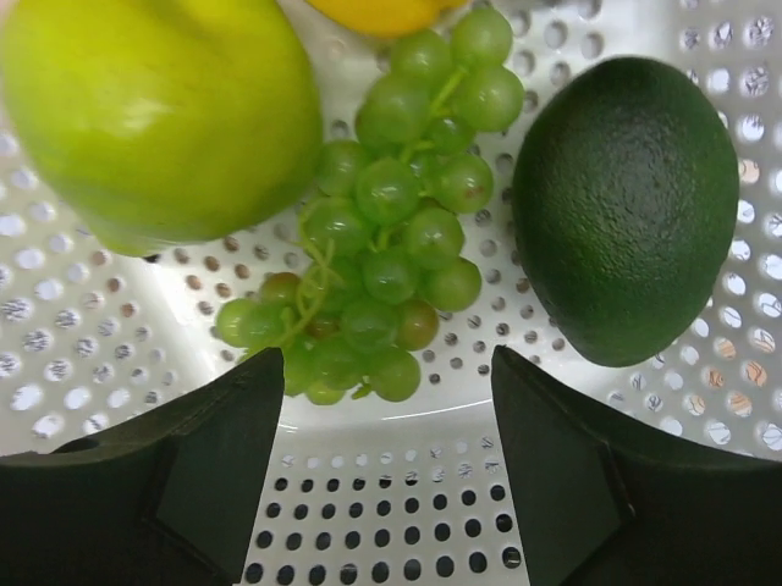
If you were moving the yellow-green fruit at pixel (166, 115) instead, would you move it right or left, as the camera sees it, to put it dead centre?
Right
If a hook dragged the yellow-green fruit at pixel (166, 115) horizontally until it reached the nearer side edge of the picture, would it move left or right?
Left
